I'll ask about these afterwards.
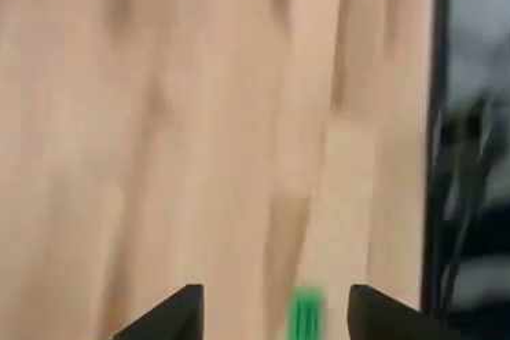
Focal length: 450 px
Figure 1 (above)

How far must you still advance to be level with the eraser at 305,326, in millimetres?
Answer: 164
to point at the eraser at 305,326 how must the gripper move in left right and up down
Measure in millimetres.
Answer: right 31, then down 109
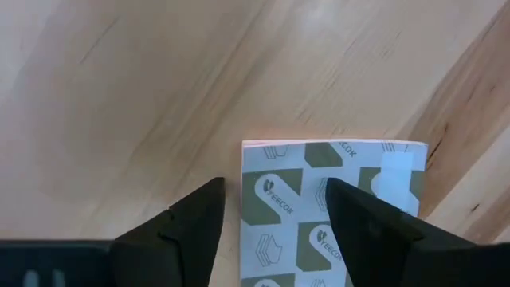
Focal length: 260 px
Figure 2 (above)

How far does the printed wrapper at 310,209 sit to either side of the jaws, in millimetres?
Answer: right 14
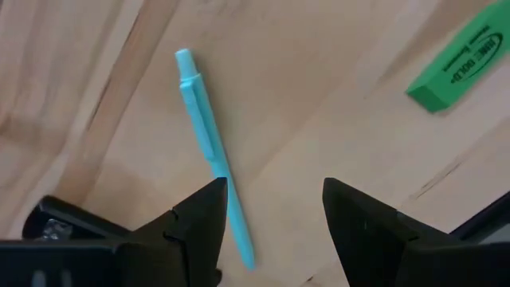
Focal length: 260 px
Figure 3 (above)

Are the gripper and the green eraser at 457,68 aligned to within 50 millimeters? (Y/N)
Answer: N
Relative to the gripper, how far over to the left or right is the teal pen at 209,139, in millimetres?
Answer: left 33
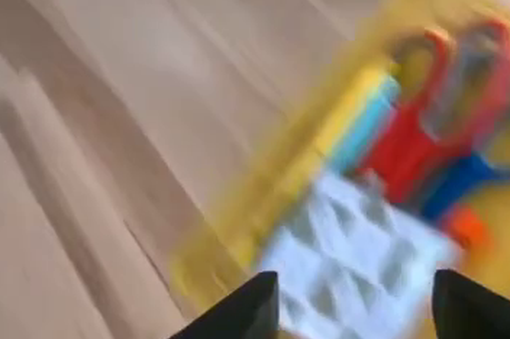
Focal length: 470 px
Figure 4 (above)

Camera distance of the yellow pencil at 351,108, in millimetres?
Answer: 257
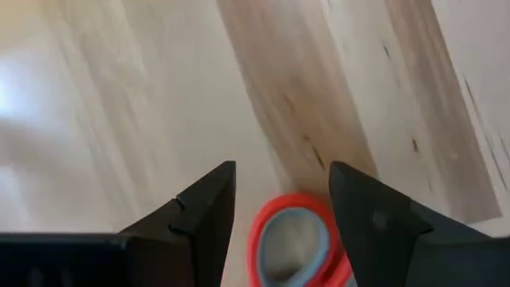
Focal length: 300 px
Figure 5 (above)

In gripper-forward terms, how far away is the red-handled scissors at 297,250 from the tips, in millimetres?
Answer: 16
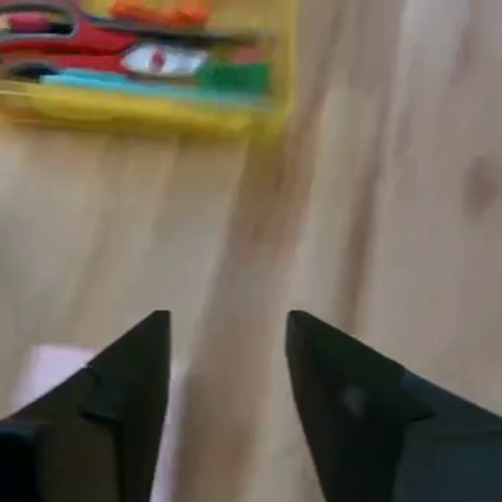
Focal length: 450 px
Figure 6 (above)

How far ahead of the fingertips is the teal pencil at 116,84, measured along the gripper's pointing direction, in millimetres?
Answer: 202
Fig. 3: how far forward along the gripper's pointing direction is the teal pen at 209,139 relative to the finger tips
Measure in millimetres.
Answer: 22
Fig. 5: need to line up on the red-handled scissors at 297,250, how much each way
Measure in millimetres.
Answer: right 7, then down 49
